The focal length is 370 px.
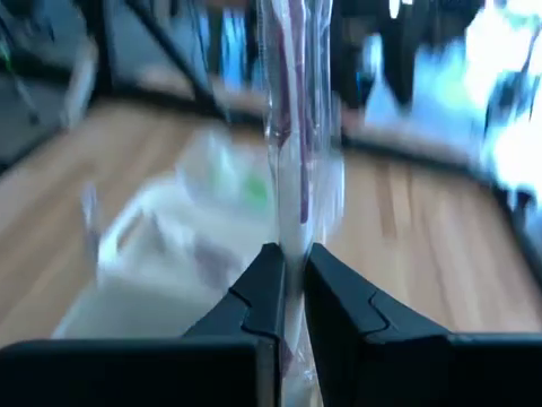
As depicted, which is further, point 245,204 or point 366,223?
point 366,223

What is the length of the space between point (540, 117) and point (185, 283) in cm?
385.7

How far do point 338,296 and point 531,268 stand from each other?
1.844ft

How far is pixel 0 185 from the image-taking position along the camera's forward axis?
468 millimetres

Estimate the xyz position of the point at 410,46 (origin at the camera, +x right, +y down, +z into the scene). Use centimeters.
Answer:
(10.4, -11.7, 27.5)

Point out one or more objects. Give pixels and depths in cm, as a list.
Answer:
- wrapped toothbrush (293, 126): 10.4 cm

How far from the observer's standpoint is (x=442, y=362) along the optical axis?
0.041 m

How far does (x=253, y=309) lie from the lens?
0.068m

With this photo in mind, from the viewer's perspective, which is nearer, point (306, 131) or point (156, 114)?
point (306, 131)

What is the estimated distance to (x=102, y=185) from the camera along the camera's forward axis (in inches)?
19.70

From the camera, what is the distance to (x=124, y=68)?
2.216 feet

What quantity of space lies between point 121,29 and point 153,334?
529mm

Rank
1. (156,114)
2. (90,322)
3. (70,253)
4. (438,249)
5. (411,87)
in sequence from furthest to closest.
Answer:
(156,114), (438,249), (70,253), (90,322), (411,87)

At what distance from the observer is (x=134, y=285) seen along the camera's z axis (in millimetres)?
296

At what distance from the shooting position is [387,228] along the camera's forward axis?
0.531 meters

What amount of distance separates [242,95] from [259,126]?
0.133 m

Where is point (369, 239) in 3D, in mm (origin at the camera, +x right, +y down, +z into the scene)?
(135, 49, 507)

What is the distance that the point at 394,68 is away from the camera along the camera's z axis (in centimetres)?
28.1
